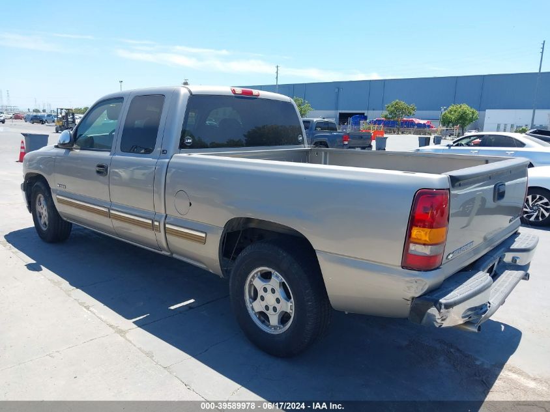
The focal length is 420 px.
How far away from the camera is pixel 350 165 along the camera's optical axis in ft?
16.6

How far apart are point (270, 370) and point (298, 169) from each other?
4.84 feet

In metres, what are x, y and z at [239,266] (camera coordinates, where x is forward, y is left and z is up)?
(3.31, 0.28, -0.47)

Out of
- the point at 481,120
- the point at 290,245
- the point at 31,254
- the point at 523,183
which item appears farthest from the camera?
the point at 481,120

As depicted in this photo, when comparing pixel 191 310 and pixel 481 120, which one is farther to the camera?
pixel 481 120

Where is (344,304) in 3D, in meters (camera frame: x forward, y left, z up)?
(2.82, -0.46, -0.66)

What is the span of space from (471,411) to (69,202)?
461 cm

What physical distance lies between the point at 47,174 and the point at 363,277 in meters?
4.50

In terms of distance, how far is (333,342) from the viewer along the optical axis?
3.53 m

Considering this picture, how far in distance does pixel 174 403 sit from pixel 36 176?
448cm

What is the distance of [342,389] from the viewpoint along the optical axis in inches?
113

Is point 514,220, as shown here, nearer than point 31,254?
Yes

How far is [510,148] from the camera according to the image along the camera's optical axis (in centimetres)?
964

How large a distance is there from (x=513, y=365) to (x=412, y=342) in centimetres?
74

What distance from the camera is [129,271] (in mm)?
4958

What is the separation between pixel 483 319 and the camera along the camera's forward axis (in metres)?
2.76

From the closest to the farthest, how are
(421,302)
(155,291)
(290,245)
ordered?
1. (421,302)
2. (290,245)
3. (155,291)

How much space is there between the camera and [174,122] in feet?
12.8

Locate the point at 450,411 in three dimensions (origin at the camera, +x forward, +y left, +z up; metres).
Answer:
(2.69, -1.11, -1.31)

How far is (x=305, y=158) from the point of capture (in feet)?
16.7

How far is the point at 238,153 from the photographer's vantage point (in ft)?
13.4

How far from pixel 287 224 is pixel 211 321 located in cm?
143

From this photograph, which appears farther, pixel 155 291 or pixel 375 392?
pixel 155 291
